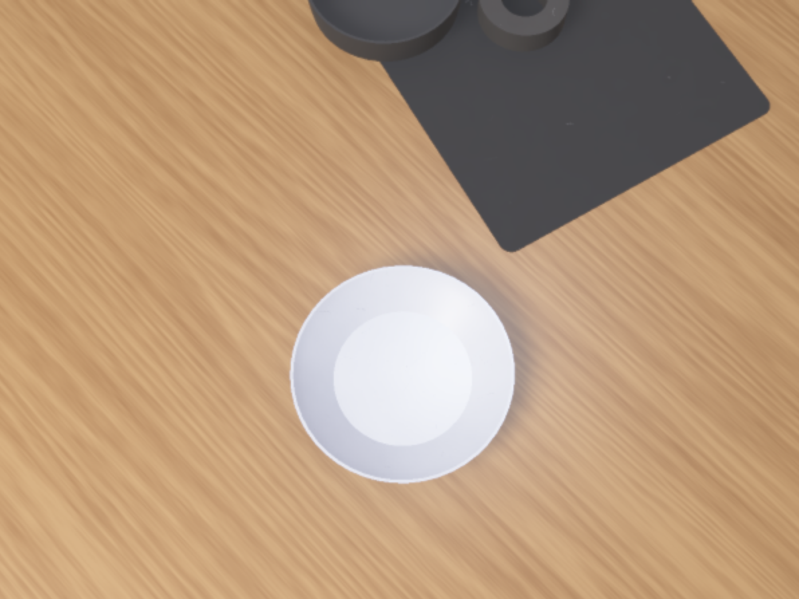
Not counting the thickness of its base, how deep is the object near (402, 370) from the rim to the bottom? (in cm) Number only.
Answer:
1.6
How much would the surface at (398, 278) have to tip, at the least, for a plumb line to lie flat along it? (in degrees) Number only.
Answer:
52
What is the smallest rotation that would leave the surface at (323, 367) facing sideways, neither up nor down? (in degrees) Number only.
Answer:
58
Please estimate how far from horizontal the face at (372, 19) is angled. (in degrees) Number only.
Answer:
0
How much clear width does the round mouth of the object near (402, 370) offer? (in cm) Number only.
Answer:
12.9
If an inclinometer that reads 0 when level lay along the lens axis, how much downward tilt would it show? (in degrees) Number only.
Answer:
71
